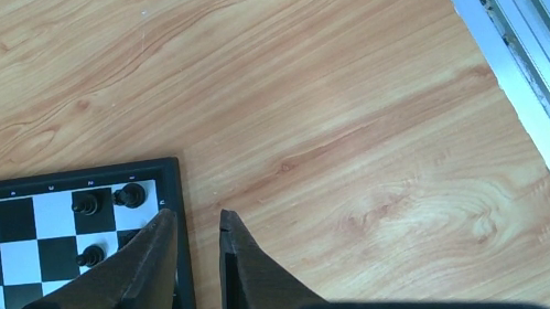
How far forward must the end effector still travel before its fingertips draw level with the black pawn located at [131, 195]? About 11.0 centimeters
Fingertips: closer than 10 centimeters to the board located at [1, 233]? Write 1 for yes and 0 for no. 0
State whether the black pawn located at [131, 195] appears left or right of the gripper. Left
